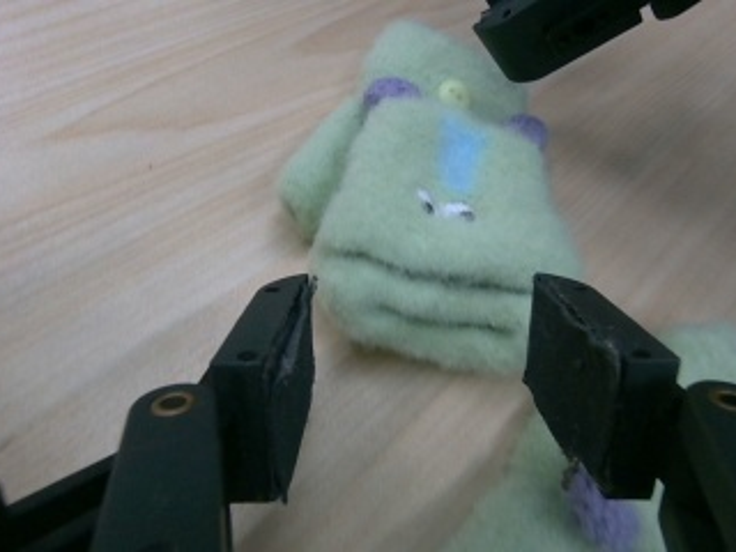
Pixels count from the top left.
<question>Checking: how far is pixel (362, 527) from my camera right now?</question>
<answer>4.4 inches</answer>
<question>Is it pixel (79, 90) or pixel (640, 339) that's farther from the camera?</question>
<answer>Pixel (79, 90)</answer>
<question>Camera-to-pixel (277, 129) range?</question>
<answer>6.4 inches</answer>
